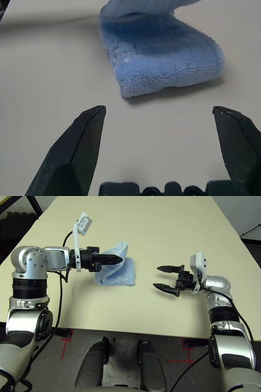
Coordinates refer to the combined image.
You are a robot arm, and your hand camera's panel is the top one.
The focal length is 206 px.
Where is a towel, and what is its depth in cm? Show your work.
Location: (160, 44)
Endpoints: (100, 35), (206, 35)
Apparent span = 206 − 100 = 106 px
Real span ≈ 12.6 cm
Depth = focal length × real span ÷ apparent span = 206 × 12.6 ÷ 106 = 24.5 cm
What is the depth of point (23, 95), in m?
0.212
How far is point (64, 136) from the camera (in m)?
0.089
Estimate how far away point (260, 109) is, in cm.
20.6
